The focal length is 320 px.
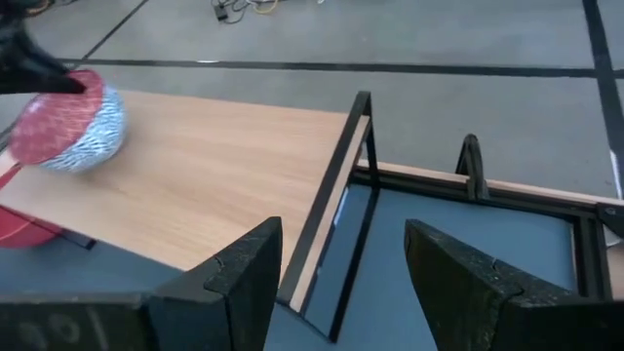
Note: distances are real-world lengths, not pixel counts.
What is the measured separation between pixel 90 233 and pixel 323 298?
0.867ft

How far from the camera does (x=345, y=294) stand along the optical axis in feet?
1.239

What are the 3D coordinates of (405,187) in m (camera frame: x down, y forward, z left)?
(0.015, 0.438, -0.125)

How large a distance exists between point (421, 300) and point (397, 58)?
1.969 metres

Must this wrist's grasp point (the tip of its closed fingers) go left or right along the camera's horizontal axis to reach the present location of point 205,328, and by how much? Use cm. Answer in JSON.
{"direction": "left", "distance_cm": 2.8}

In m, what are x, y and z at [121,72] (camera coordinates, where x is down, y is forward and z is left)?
(-0.811, 2.415, 1.512)

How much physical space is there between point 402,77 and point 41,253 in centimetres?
169.4

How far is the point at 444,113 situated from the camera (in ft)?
5.029

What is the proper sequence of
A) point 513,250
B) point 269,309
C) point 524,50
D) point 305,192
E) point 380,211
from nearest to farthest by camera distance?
point 269,309 → point 305,192 → point 513,250 → point 380,211 → point 524,50

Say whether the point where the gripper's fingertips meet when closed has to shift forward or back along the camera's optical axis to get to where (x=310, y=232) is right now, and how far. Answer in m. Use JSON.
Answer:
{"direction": "forward", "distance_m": 0.126}

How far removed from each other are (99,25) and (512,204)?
12.160 feet

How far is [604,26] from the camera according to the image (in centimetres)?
166.9

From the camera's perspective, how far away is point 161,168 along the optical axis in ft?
1.140

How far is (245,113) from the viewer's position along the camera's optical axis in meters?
0.378

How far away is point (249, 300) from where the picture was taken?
2.74 inches

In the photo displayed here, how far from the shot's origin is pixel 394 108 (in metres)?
1.619

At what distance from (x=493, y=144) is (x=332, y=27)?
4.579ft

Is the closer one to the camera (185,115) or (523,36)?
(185,115)

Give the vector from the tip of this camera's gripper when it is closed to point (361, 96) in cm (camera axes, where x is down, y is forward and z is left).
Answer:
(-9.7, 19.5, -3.4)

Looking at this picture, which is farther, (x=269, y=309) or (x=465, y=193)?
(x=465, y=193)

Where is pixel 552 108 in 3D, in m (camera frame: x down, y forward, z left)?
(-0.313, 1.425, -1.091)

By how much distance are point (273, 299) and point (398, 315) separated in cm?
30.6

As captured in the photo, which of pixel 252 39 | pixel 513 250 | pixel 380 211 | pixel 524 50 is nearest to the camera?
pixel 513 250

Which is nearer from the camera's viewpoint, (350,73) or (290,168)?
(290,168)

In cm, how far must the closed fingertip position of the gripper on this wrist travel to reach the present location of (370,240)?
31.7

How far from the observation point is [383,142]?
1497 mm

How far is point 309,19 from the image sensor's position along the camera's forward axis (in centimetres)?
233.3
